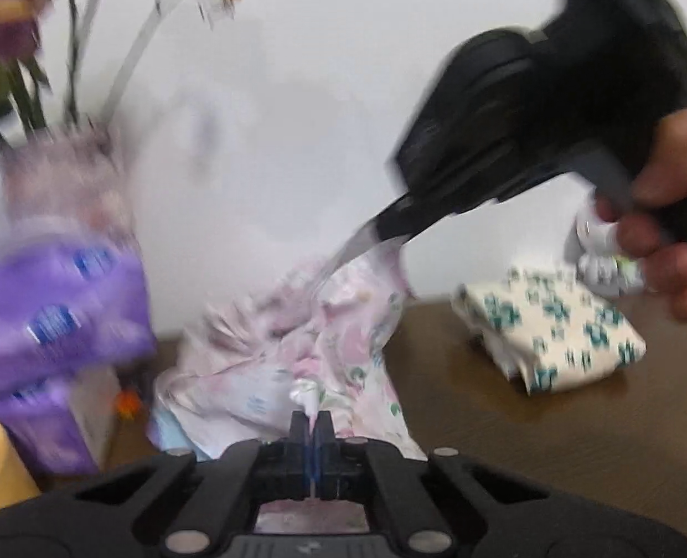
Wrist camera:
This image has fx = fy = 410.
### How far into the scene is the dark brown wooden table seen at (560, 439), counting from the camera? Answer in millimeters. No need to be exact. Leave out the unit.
258

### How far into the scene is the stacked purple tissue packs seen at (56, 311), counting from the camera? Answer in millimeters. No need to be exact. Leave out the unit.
205

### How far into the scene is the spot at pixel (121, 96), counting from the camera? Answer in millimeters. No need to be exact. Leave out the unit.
365

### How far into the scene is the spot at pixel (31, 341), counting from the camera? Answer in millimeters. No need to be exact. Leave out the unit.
191

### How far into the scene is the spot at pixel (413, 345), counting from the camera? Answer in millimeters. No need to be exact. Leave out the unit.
398

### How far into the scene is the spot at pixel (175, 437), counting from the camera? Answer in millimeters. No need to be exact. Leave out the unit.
228

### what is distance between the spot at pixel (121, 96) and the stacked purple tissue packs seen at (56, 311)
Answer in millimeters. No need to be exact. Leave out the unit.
279

